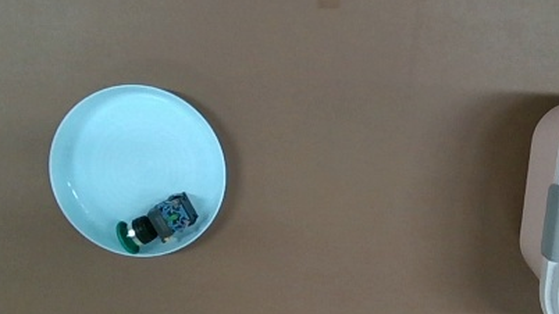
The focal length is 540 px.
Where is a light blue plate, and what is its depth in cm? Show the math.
Pixel: (132, 146)
Opposite edges: (50, 170), (225, 170)
Span in pixels = 225 − 50 = 175 px
True span ≈ 18.5 cm
Depth = focal length × true span ÷ span in pixels = 540 × 18.5 ÷ 175 = 57.1 cm
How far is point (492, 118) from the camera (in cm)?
57.9
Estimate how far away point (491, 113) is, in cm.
57.8
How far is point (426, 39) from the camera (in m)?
0.56
